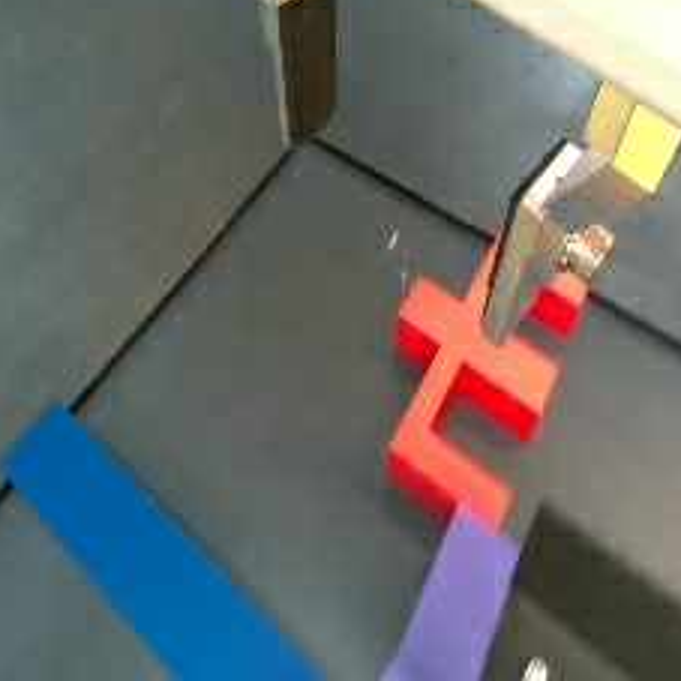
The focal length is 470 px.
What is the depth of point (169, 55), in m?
0.36
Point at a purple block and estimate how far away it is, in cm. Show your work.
Pixel: (451, 631)
Opposite edges: (423, 594), (497, 626)
Apparent span = sqrt((497 - 423)^2 + (626 - 594)^2) = 81 px
True span ≈ 3.1 cm
Depth = focal length * true span / apparent span = 470 * 3.1 / 81 = 18.0 cm
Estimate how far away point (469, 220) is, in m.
0.38
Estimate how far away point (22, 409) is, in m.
0.29
